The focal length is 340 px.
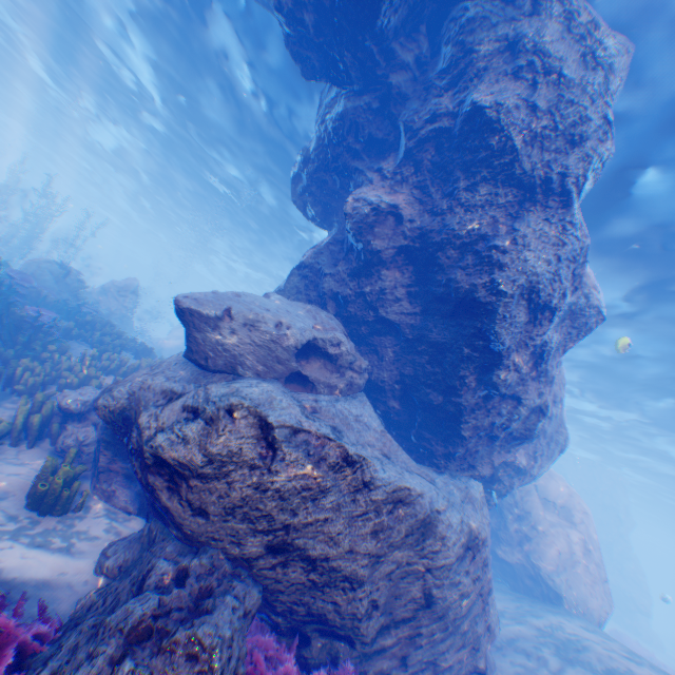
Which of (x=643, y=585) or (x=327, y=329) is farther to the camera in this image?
(x=643, y=585)

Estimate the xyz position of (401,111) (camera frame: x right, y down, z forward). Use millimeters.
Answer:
(1379, -4889, 7293)

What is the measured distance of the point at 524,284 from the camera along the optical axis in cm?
596

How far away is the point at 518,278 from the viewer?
598 cm

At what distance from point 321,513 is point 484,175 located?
21.4ft

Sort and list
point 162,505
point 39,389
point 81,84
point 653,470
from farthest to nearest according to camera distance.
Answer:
point 653,470, point 81,84, point 39,389, point 162,505

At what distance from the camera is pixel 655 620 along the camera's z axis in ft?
181

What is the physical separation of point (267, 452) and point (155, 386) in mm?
2305

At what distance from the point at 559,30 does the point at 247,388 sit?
322 inches

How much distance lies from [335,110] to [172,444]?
7693 mm

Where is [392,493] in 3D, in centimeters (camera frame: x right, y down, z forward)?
(79, 222, 481)

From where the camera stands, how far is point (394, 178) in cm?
752

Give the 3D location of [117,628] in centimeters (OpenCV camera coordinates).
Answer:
(-198, 261, 304)

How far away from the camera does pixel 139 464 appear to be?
445 cm

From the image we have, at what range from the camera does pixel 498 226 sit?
21.1ft

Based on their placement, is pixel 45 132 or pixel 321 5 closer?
pixel 321 5

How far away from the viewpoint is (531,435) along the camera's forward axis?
7930 mm

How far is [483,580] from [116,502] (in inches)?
270

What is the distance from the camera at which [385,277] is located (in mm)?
7590

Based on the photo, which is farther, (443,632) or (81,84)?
(81,84)

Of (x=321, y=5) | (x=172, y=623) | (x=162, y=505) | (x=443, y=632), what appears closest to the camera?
(x=172, y=623)

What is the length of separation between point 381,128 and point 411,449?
768 centimetres

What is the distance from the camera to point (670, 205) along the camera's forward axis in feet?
29.9
